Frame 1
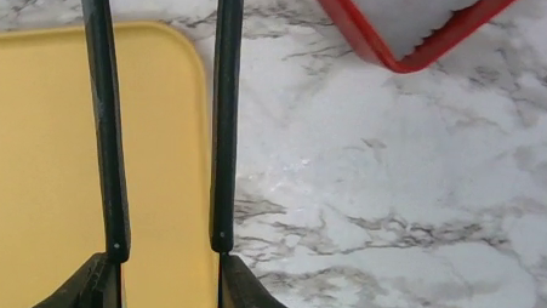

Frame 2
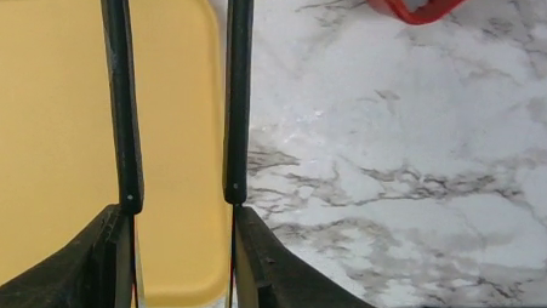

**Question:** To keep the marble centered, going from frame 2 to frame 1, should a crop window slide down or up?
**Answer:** down

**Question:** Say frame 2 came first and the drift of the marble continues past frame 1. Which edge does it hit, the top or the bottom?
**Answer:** the bottom

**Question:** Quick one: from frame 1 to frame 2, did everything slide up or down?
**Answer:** up

